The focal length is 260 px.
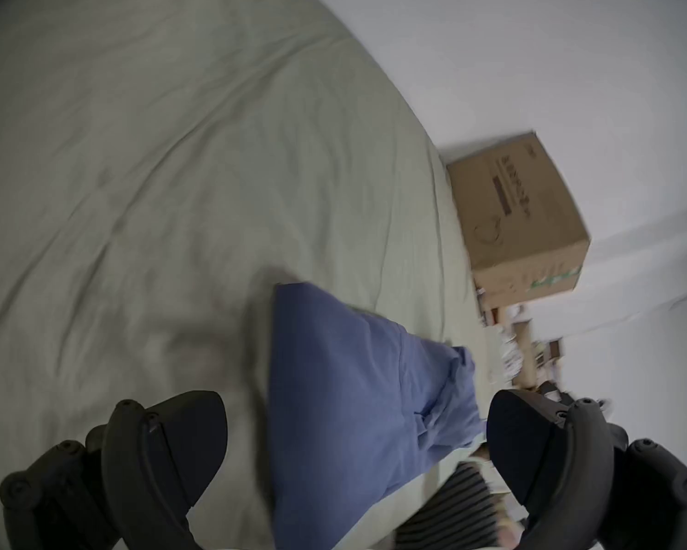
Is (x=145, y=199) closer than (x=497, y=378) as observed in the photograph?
Yes

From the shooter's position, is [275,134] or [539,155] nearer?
[275,134]

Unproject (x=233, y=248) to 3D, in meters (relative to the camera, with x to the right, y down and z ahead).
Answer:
(-0.074, -0.018, 0.167)

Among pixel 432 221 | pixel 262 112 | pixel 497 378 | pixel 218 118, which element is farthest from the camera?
pixel 497 378

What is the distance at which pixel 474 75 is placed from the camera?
0.73 metres

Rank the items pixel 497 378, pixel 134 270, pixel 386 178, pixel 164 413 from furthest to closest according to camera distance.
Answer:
pixel 497 378
pixel 386 178
pixel 134 270
pixel 164 413

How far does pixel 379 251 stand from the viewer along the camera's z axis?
0.33 m

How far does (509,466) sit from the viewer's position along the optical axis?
2.36 inches

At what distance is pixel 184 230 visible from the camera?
0.463 feet

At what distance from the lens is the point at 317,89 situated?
0.32m

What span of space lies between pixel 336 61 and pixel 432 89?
60.7cm

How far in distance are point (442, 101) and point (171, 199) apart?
1.10 meters

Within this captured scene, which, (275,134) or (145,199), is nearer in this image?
(145,199)

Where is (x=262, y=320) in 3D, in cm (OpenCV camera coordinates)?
(-5.5, 3.1, 17.2)

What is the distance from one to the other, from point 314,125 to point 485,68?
91.9cm

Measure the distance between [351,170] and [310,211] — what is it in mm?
126

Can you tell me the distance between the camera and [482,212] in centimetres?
97.0

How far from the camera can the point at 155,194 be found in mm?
128

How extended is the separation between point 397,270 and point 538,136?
1216 millimetres

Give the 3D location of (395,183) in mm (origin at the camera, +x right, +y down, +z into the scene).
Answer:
(93, -167, 453)

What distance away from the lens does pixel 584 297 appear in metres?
2.06

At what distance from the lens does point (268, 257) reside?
189 millimetres

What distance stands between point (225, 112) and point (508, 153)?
1.24m
